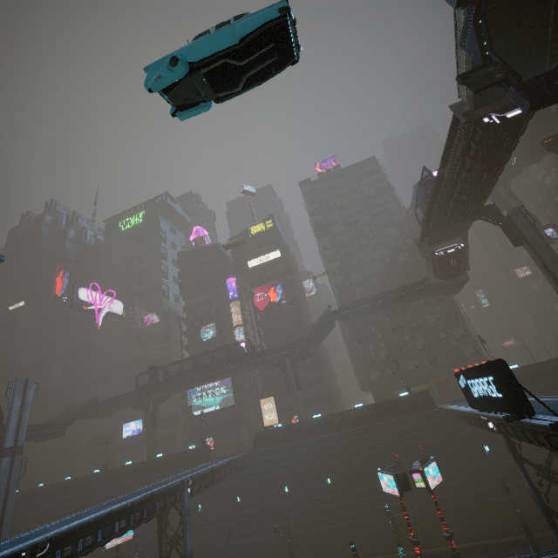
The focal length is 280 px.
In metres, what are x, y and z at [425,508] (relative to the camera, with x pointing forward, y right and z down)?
(29.95, 15.68, 24.66)

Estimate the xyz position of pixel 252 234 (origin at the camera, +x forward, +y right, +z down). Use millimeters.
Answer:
(64438, -6142, -10169)

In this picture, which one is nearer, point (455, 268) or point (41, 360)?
point (455, 268)

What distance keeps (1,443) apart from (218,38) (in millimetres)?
50002

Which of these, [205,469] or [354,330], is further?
[354,330]

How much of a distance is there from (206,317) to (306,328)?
889 inches

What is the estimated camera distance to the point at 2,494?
31500 millimetres

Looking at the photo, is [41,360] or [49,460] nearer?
[49,460]

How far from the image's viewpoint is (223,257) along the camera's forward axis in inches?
2579

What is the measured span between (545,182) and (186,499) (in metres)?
80.7

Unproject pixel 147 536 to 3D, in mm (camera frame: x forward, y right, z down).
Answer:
(37469, -17622, 34600)

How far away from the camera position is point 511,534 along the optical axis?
2739 cm

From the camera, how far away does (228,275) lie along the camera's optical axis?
64875 millimetres

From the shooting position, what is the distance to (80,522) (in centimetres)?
1659

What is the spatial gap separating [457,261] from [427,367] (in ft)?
63.9

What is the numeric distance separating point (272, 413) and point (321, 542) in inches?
787

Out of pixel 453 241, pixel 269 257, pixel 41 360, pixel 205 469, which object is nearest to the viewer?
pixel 205 469

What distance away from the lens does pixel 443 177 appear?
79.5ft

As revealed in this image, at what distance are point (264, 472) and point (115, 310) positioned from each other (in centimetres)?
5583

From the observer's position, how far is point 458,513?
29.0 metres

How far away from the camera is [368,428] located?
34.2m

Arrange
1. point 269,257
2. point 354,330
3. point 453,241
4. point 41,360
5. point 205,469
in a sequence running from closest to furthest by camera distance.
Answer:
point 205,469 < point 453,241 < point 354,330 < point 269,257 < point 41,360

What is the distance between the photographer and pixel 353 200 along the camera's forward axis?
197 ft
